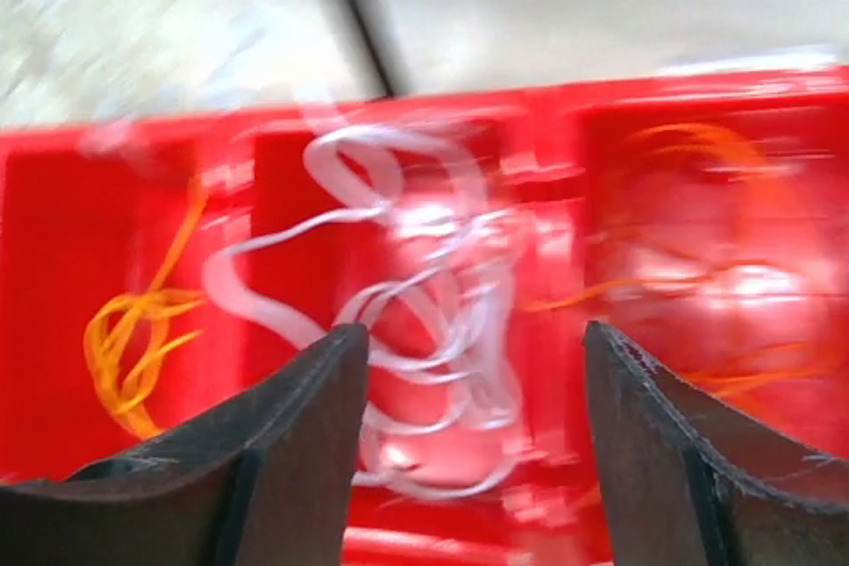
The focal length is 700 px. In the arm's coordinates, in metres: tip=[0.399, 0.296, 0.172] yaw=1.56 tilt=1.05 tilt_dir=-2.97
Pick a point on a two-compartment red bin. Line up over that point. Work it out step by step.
Two-compartment red bin: pixel (775, 226)
Spot straight below the gripper: (544, 346)
Offset right in the image ≈ 0.076 m
Offset up in the image ≈ 0.048 m
Image right, in the arm's axes = (cos(yaw), sin(yaw)) = (cos(1.56), sin(1.56)) = (0.011, 1.000)
Image up, in the arm's axes = (-sin(yaw), cos(yaw)) = (-1.000, 0.011)
Move = offset right · image right + offset up · image up = 0.076 · (0.011, 1.000) + 0.048 · (-1.000, 0.011) = (-0.047, 0.077) m
Goal = tip + move = (0.399, 0.296) + (-0.047, 0.077) = (0.352, 0.373) m
Distance to move = √((-0.047)² + 0.077²) = 0.090 m
Already lined up (within 0.02 m)? 0.090 ≥ 0.02, so no
